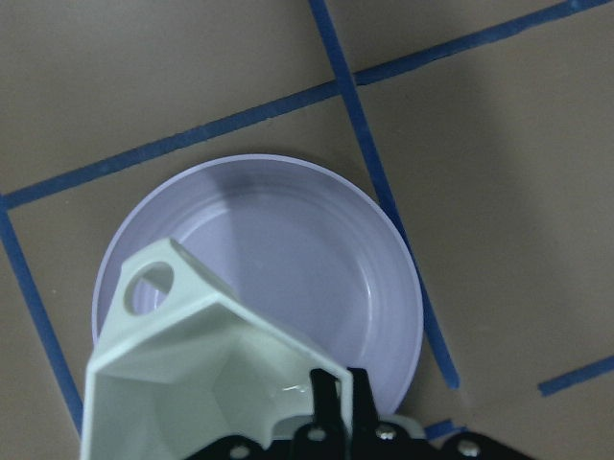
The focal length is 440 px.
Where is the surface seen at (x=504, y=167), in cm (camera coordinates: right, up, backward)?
(13.0, 4.2, -30.0)

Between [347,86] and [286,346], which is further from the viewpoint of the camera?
[347,86]

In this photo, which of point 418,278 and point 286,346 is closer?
point 286,346

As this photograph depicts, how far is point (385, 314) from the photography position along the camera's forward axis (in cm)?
28.8

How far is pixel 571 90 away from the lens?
0.30m

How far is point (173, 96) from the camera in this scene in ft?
0.93

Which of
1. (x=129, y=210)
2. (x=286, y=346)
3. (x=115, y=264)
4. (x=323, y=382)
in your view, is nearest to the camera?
(x=323, y=382)

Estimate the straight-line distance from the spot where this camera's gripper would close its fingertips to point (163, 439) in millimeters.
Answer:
77

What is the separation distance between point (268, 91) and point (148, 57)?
0.08 metres

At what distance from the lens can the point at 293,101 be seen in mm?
289

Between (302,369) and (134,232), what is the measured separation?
139 millimetres

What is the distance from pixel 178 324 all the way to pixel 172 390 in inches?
1.53

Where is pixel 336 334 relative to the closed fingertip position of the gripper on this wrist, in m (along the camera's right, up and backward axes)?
(0.005, -0.011, -0.131)

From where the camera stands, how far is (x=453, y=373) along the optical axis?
11.90 inches

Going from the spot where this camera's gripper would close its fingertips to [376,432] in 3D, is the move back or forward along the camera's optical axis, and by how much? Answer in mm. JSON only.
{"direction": "back", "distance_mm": 47}

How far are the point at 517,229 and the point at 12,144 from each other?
33.4 cm

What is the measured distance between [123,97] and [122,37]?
3.8 cm

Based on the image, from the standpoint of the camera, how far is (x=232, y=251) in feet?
0.94

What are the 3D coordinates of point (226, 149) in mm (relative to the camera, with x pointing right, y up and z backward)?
(-55, 52, -288)

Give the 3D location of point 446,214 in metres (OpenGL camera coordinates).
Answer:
(0.091, 0.010, -0.298)

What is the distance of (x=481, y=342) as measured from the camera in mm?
303

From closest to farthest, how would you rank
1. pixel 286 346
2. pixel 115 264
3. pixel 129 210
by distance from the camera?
pixel 286 346, pixel 115 264, pixel 129 210

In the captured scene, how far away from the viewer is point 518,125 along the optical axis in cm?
29.9

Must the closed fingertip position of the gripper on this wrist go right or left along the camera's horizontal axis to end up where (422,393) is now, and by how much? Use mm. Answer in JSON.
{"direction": "right", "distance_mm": 64}

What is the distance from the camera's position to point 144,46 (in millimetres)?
283

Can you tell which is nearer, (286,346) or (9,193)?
(286,346)

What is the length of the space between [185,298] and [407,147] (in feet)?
0.60
